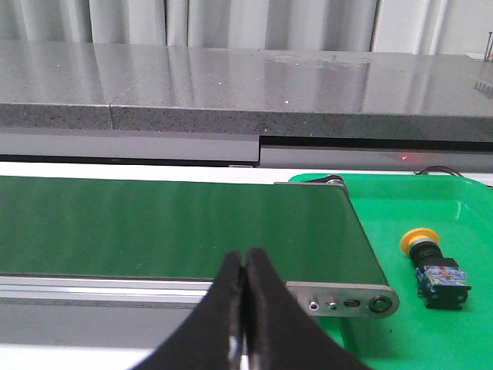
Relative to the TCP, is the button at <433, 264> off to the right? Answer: Yes.
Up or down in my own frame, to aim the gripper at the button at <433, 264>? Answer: Down.
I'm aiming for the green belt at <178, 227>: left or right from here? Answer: Left.
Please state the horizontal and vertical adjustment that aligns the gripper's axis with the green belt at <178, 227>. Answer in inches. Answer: Left by 2.4 inches, down by 3.4 inches.
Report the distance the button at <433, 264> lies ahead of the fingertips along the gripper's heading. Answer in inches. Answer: 7.9 inches.
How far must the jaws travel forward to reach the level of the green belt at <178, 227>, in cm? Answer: 19.4 centimetres.
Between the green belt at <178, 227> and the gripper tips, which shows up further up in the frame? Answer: The green belt at <178, 227>.
